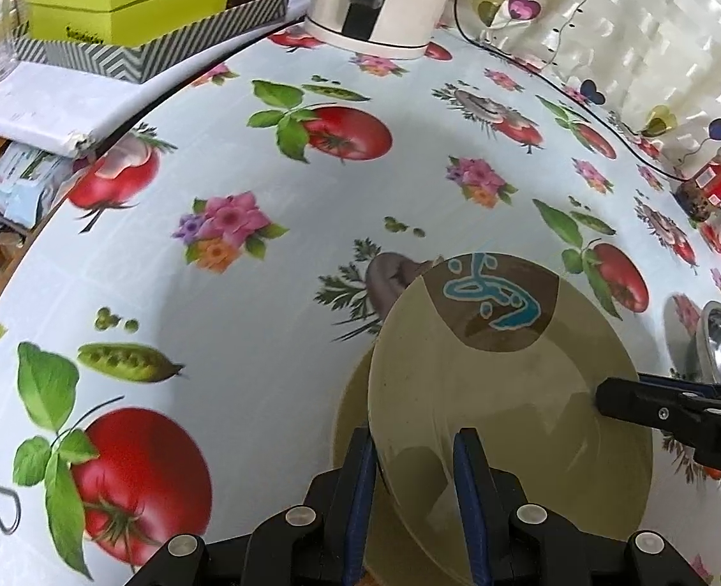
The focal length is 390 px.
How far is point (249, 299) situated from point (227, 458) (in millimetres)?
75

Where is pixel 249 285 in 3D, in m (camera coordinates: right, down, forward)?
(-0.054, -0.004, 0.188)

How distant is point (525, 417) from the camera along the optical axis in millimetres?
146

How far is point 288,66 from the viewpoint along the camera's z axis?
0.306 metres

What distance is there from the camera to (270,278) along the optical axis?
0.630 ft

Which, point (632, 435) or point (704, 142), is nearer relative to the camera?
point (632, 435)

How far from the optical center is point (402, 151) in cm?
27.1

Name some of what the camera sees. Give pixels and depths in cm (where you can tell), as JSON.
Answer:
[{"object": "tablecloth", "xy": [261, 309], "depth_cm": 18.3}, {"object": "green box", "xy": [127, 2]}, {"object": "zigzag-patterned tray", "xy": [159, 50], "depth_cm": 25.2}, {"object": "curtain", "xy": [701, 9]}]

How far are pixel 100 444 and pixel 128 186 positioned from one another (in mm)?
147

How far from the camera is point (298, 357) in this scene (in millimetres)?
174

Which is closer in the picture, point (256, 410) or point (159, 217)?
point (256, 410)

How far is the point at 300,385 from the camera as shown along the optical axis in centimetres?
16.8

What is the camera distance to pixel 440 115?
314 millimetres

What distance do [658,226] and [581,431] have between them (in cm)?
33.9

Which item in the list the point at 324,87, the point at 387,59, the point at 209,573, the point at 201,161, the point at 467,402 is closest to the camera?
the point at 209,573

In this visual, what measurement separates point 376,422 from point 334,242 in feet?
0.395

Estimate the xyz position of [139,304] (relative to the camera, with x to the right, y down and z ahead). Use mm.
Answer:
(-108, 2, 169)

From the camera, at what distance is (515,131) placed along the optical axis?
1.120 ft
